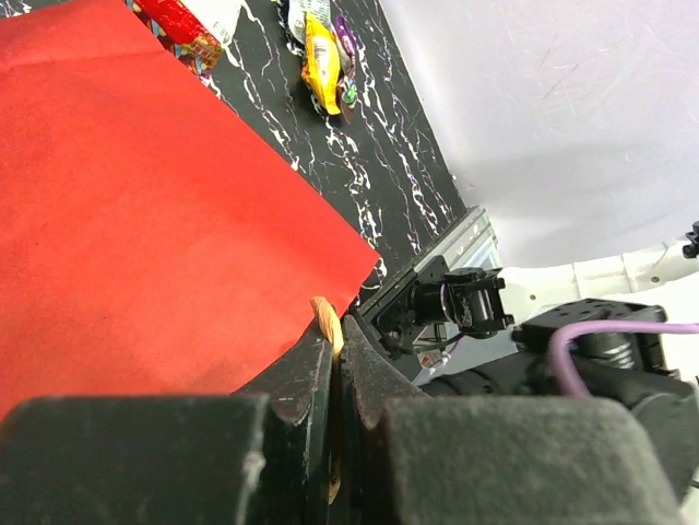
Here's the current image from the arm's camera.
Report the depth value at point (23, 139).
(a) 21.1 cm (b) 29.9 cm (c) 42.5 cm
(a)
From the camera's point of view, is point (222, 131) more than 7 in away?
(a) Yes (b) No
(a)
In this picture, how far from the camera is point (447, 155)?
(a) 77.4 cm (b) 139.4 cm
(a)
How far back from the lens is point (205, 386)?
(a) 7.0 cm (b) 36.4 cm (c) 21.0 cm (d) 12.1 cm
(c)
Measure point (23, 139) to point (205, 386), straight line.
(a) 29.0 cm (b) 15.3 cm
(b)
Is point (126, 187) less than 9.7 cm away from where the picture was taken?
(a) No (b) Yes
(a)
